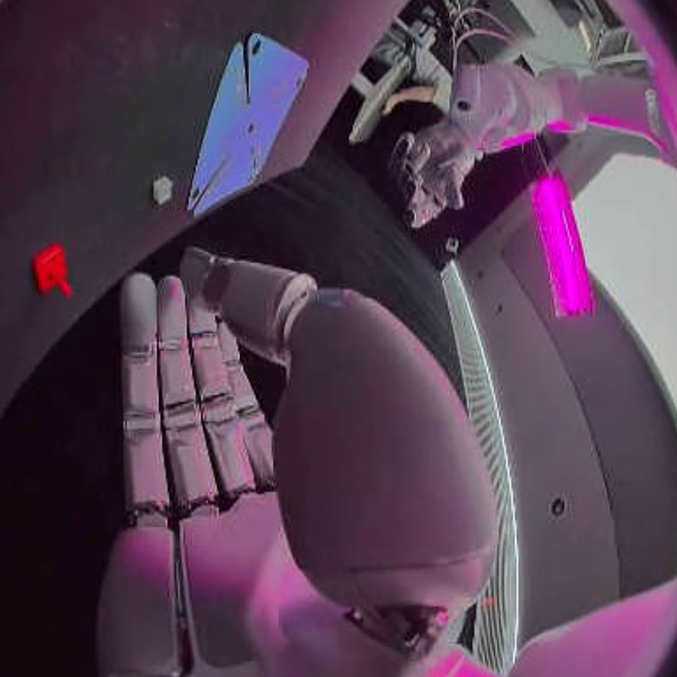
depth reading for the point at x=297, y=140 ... 48.9 centimetres
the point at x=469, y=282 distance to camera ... 220.6 centimetres
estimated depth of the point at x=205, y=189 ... 27.6 centimetres
